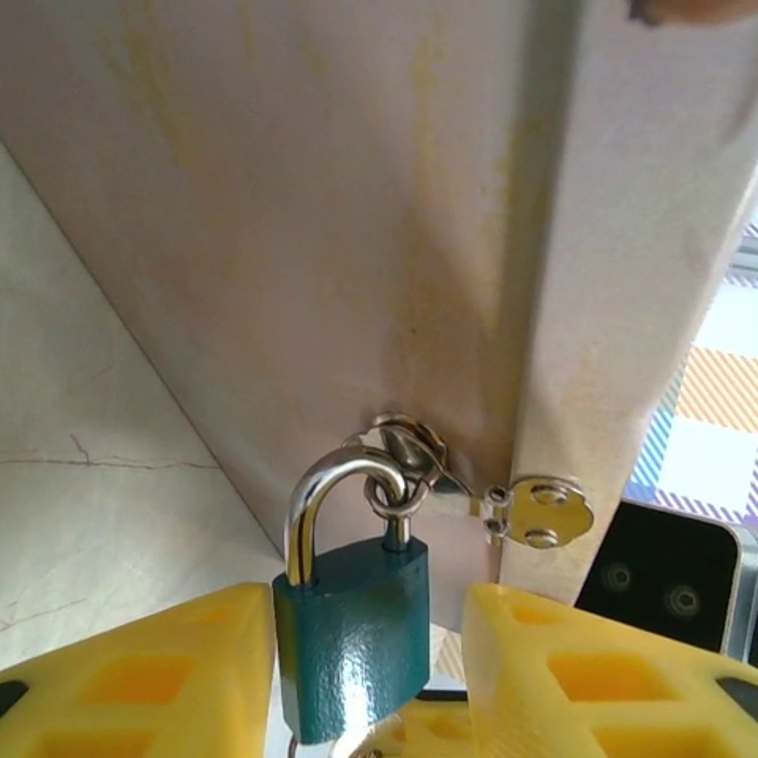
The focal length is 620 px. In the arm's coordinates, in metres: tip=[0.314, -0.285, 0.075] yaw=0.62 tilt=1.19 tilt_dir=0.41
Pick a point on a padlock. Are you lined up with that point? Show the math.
Padlock: at (349, 604)
Going straight down, the gripper lands at: (369, 615)
Offset right in the image: about -0.003 m
Offset up in the image: about 0.006 m
Image right, in the arm's axes = (cos(yaw), sin(yaw)) = (cos(0.62), sin(0.62)) = (0.814, 0.581)
Image up, in the arm's axes = (-sin(yaw), cos(yaw)) = (-0.581, 0.814)
Move = offset right * image right + offset up * image up = -0.003 * (0.814, 0.581) + 0.006 * (-0.581, 0.814) = (-0.006, 0.003) m
Goal = tip + move = (0.314, -0.285) + (-0.006, 0.003) = (0.308, -0.282) m
Length of the move = sqrt((-0.006)^2 + 0.003^2) = 0.007 m
Lined up (within 0.02 m)? 0.007 < 0.02, so yes
